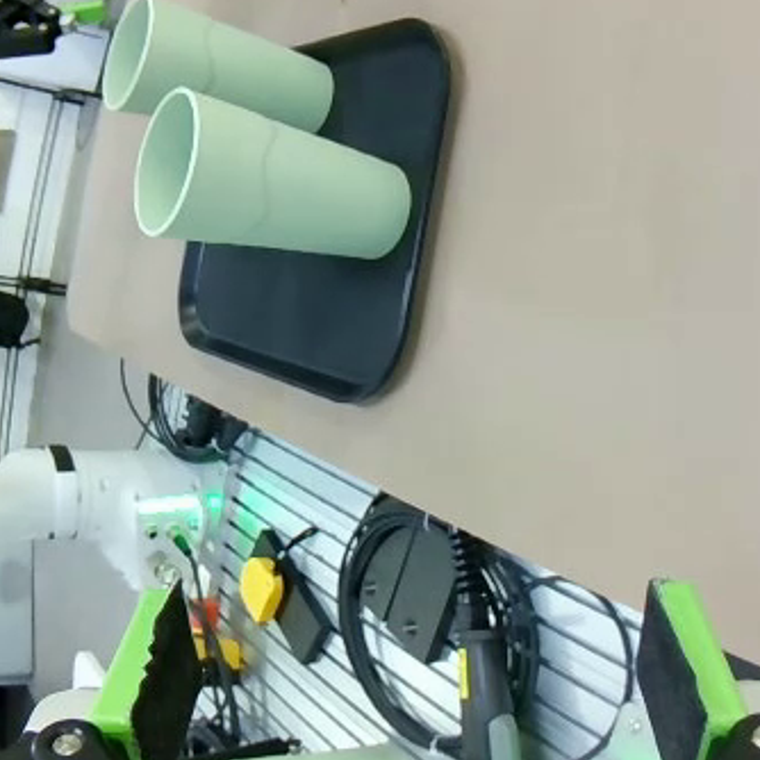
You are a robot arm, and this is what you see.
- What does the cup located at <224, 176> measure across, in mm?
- The cup located at <224, 176>: about 72 mm.
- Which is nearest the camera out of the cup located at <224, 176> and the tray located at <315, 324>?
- It looks like the cup is nearer.
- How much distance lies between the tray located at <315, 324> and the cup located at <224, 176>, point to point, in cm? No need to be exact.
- 19 cm or so.
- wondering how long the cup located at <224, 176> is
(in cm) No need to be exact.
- I'd say 17 cm.
